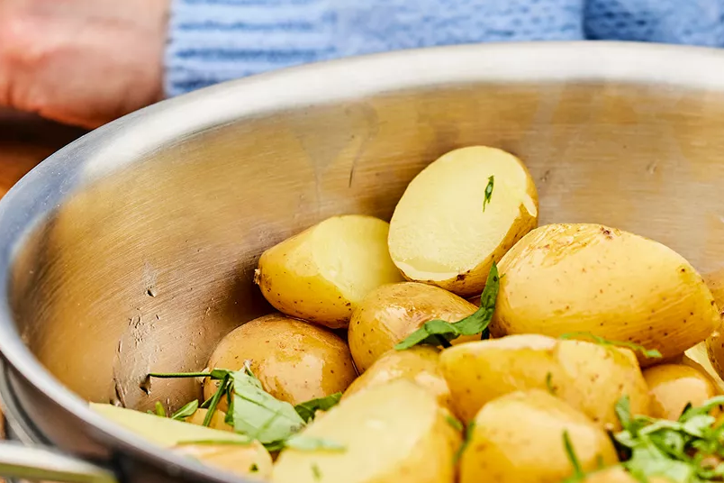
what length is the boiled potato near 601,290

4.8 cm

